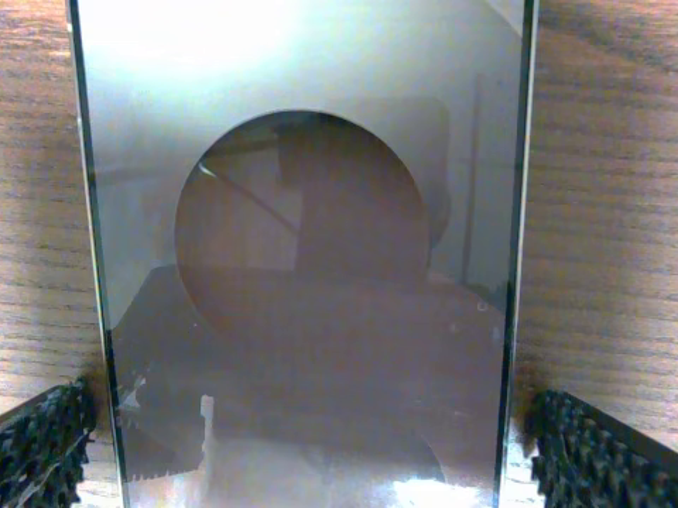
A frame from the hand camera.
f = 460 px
To line the tool tip up with the phone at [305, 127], do you move up or down in the image? up
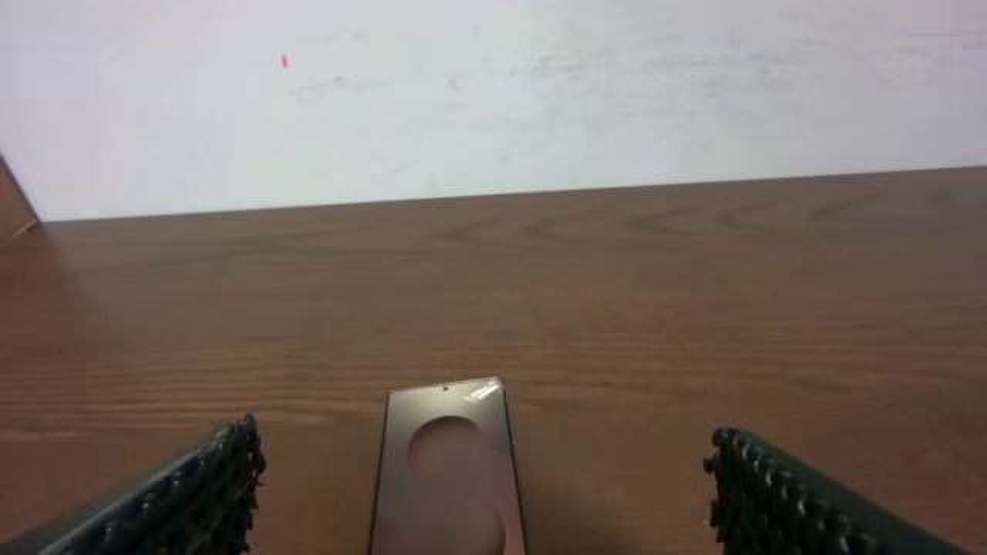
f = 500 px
To line the tool tip up with the phone, do you move up or down in the image? down
